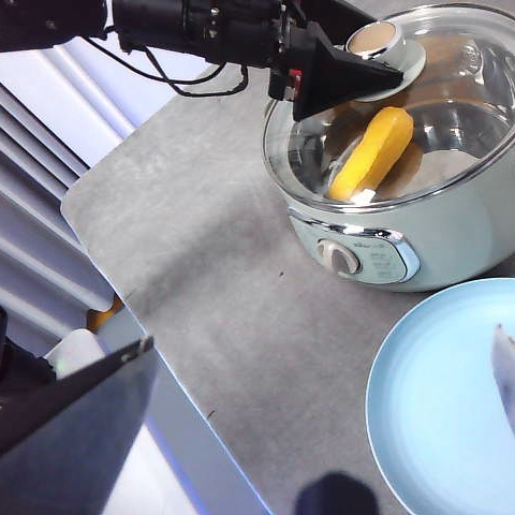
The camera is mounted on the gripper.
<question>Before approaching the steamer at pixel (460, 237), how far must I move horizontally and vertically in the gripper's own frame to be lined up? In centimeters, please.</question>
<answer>right: 10.0 centimeters, down: 4.8 centimeters</answer>
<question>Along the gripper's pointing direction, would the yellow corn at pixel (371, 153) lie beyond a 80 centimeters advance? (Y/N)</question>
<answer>N</answer>
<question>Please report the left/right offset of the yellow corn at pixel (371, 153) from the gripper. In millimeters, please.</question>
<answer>right: 41 millimeters</answer>
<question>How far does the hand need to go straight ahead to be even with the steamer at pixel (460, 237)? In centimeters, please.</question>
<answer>23.2 centimeters</answer>
